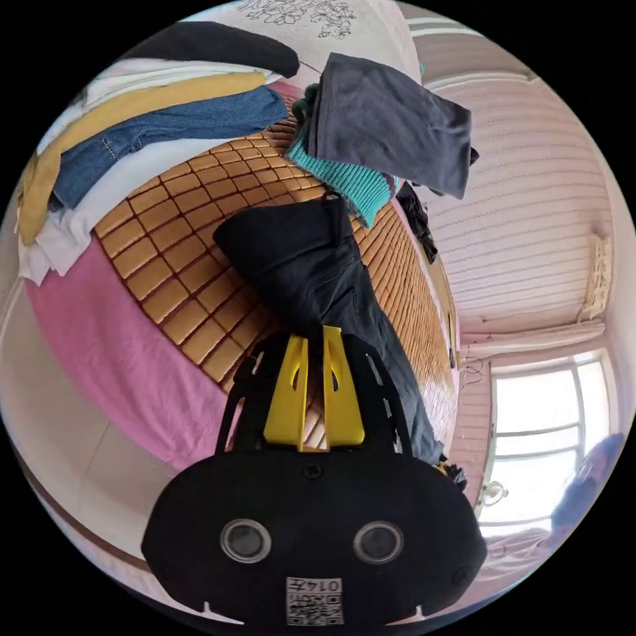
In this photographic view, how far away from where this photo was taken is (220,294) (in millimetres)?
170

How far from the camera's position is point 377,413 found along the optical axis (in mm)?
69

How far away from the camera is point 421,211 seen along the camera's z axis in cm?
91.3

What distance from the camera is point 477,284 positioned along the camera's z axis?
1702 millimetres

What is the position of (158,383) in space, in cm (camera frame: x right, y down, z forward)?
(-13.8, 5.0, 11.9)

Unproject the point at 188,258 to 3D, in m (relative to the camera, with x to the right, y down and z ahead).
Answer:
(-0.129, -0.065, 0.150)

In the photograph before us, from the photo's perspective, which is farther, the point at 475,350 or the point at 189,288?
the point at 475,350

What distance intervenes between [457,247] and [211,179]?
7.297 feet

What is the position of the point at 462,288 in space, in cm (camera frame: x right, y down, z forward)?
(173.3, -44.1, 185.1)

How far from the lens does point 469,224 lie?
4.367 feet

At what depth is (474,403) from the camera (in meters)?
1.649

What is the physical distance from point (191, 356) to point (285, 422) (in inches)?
5.00

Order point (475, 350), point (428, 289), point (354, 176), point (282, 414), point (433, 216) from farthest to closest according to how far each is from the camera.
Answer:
1. point (475, 350)
2. point (433, 216)
3. point (428, 289)
4. point (354, 176)
5. point (282, 414)

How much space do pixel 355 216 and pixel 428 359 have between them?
20.38 inches

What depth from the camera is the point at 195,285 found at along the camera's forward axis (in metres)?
0.154

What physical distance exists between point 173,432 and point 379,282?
0.439 metres

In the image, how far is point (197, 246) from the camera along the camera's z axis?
0.515 ft

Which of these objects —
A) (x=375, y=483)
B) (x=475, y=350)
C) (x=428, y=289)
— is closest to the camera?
(x=375, y=483)

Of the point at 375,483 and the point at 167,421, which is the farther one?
the point at 167,421

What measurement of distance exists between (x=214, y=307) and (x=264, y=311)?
0.181 feet

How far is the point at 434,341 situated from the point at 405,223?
571 mm

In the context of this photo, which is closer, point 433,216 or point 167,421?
point 167,421

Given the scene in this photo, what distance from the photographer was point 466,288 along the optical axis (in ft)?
5.954
